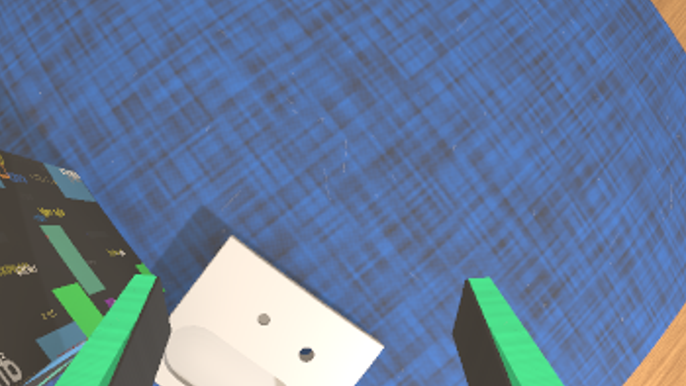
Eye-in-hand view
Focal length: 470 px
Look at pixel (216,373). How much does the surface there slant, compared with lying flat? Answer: 0 deg
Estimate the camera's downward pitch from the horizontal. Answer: 81 deg
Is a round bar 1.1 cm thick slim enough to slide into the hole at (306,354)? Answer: no
